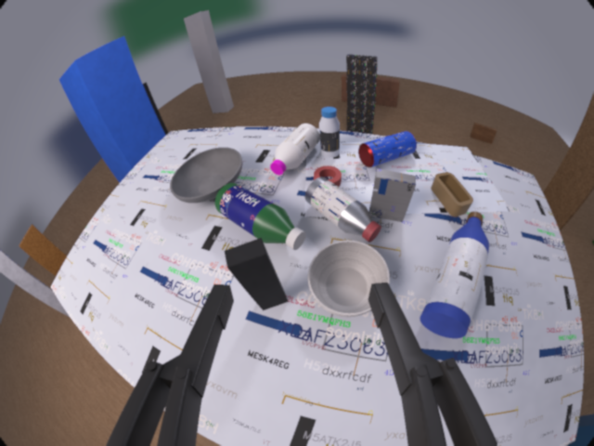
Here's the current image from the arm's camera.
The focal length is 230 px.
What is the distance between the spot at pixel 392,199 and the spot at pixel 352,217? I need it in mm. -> 73
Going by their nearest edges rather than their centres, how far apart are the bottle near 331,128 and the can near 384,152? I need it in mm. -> 45
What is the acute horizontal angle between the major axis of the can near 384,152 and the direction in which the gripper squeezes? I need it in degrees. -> 23
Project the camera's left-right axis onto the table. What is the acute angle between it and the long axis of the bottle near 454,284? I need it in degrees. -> 51
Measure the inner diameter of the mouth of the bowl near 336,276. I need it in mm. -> 98
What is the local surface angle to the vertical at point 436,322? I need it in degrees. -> 0
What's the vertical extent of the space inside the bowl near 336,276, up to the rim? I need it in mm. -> 38
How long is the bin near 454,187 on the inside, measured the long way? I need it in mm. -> 72
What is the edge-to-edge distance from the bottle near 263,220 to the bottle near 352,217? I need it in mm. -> 44
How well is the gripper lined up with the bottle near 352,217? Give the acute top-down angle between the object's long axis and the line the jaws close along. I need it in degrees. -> 51
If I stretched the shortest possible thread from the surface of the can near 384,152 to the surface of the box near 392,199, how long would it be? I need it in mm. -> 97
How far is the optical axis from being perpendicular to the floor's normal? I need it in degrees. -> 51
